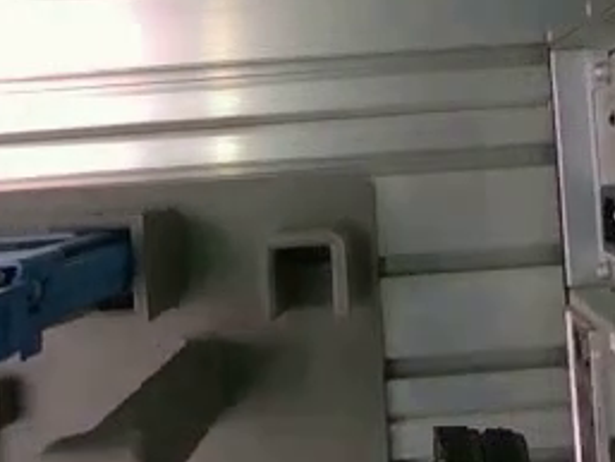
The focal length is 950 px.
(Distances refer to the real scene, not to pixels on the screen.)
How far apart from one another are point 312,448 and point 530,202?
127 mm

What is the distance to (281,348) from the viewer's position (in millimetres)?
376

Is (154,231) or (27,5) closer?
(154,231)

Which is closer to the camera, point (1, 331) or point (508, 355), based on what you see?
point (1, 331)

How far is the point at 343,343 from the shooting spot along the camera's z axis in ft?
1.225

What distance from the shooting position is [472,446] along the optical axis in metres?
0.157

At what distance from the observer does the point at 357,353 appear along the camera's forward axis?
373 mm

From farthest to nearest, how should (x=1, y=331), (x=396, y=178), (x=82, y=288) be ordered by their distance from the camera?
(x=396, y=178)
(x=82, y=288)
(x=1, y=331)

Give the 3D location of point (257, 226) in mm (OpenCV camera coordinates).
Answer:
(-19, -2, 373)

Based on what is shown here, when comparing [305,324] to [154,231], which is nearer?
[154,231]

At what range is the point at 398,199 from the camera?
37.2 centimetres

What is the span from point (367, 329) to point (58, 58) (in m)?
0.161

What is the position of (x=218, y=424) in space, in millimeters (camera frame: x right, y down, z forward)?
(-33, 73, 379)

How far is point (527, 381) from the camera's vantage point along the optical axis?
372 millimetres

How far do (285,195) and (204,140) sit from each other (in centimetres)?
3.9

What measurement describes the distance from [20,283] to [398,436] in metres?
0.183

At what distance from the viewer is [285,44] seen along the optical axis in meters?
0.371

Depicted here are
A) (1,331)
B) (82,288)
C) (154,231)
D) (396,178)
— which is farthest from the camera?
(396,178)

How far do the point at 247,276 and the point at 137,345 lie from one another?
0.161 ft

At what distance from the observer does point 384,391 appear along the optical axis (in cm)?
37.4

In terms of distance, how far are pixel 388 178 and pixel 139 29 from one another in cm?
11.5

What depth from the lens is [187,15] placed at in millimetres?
374

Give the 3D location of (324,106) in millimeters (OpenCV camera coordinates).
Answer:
(7, -49, 372)
